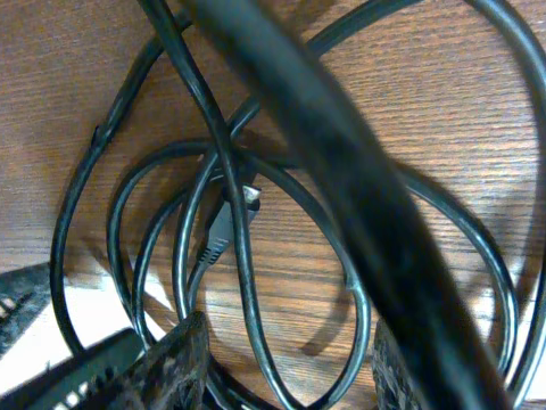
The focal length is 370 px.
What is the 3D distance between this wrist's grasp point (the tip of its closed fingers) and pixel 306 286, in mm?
62

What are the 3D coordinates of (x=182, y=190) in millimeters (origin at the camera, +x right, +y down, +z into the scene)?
(-37, -6, 156)

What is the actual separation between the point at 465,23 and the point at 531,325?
0.338 ft

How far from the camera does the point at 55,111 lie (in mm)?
169

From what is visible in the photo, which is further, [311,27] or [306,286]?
[306,286]

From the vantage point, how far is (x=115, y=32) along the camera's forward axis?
0.469 ft

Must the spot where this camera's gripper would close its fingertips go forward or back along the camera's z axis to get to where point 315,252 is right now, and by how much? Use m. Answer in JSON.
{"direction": "forward", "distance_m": 0.053}

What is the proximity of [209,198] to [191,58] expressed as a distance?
55mm

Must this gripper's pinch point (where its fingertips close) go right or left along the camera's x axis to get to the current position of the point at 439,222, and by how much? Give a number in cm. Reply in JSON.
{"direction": "right", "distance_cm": 5.3}

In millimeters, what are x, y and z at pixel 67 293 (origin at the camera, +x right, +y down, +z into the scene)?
(-119, 51, 220)

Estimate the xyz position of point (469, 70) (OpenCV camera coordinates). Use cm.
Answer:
(5.8, -4.0, 10.5)

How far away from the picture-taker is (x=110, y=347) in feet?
0.479

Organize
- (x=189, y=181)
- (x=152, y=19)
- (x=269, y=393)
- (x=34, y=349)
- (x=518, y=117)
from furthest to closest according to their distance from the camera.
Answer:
(x=34, y=349) → (x=269, y=393) → (x=189, y=181) → (x=152, y=19) → (x=518, y=117)

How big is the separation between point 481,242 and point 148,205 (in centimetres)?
13.6

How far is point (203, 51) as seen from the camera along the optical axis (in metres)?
0.133

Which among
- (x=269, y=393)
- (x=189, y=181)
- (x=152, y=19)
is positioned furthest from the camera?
(x=269, y=393)

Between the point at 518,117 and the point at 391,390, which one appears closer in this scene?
the point at 391,390

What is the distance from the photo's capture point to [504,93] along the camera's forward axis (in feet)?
0.342

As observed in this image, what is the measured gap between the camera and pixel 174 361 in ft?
0.231

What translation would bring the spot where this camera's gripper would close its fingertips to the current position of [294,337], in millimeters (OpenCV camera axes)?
(5, 27, 75)

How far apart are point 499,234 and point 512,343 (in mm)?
42

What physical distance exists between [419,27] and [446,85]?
1.9 cm

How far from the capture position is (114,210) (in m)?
0.171

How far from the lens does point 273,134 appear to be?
0.439 ft

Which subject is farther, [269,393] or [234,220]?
[269,393]

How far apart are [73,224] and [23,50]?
0.272ft

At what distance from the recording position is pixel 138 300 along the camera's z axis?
0.182m
